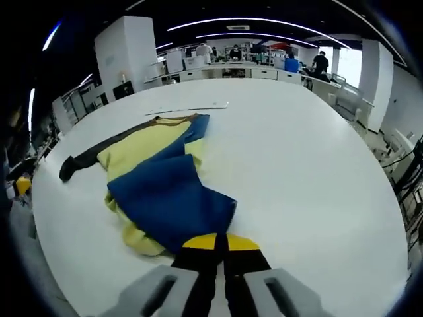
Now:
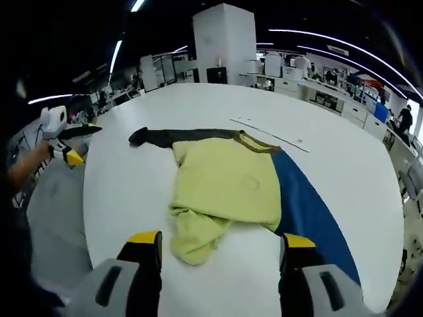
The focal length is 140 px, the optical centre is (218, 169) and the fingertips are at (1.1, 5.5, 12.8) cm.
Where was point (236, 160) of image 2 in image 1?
[158, 137]
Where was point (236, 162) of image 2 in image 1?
[158, 139]
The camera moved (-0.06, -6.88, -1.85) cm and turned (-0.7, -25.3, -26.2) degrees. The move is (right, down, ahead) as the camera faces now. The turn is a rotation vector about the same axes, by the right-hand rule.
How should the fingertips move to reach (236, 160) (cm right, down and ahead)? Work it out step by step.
Match in image 1: (158, 137)
Lens distortion: too large to triangulate
Depth by eye ~ 29.5 cm
Right of the camera ~ 4.0 cm
Down from the camera ~ -1.9 cm
From the fingertips = (right, down, depth) - fingertips = (4.0, -1.9, 29.5) - (1.1, 5.5, 12.8) = (2.9, -7.4, 16.7) cm
If I closed now, would that point be between the fingertips? no
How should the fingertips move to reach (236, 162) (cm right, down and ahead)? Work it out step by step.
Match in image 1: (158, 139)
Lens distortion: too large to triangulate
Depth by eye ~ 29.1 cm
Right of the camera = (x - centre x) * depth / focal length = (236 - 218) * 29.1 / 140 = 3.7 cm
Down from the camera = (y - centre y) * depth / focal length = (162 - 169) * 29.1 / 140 = -1.5 cm
From the fingertips = (right, down, depth) - fingertips = (3.7, -1.5, 29.1) - (1.1, 5.5, 12.8) = (2.6, -7.0, 16.3) cm
If I closed now, would that point be between the fingertips? no
